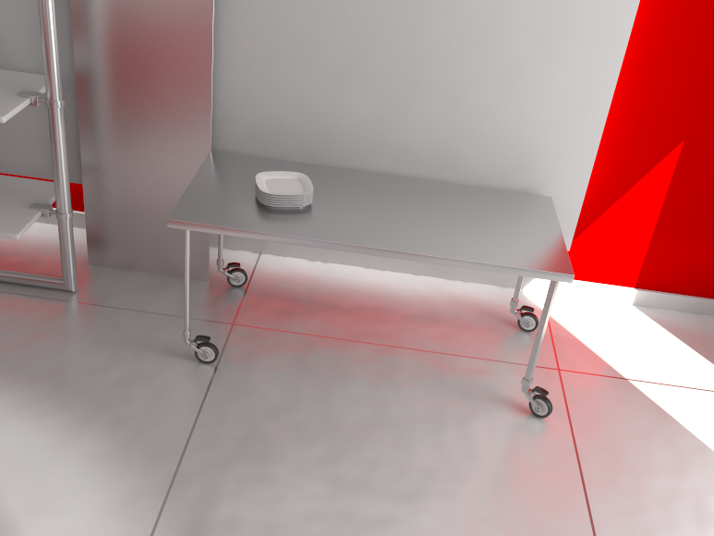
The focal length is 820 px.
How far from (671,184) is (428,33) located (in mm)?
1458

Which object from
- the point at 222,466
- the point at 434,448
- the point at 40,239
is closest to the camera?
the point at 222,466

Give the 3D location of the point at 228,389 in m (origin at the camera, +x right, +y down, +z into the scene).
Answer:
(-0.52, 0.50, 3.33)

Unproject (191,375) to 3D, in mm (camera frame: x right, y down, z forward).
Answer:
(-686, 447, 3384)

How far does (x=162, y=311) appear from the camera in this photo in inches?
148

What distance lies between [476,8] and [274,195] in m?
1.12

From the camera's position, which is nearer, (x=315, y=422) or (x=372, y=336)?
(x=315, y=422)

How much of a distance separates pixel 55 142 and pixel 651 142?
269 cm

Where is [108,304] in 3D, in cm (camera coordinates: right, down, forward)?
(-114, 17, 377)

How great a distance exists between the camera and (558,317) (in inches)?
162

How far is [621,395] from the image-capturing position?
3.59 m

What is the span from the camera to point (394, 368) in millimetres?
3586

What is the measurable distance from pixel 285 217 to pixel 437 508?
124 cm

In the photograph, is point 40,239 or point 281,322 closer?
point 281,322

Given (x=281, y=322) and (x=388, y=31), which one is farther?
(x=281, y=322)

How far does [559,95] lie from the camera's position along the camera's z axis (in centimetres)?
352

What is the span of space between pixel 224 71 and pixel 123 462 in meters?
1.71

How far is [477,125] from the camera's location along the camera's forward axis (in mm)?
3610

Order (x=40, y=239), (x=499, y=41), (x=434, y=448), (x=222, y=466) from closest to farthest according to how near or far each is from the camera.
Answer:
1. (x=222, y=466)
2. (x=434, y=448)
3. (x=499, y=41)
4. (x=40, y=239)

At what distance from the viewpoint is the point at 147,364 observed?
3.42 meters

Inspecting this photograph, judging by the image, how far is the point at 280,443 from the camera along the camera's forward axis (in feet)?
10.1

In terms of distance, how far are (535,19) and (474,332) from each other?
4.69 ft

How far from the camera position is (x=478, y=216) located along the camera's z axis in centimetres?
342
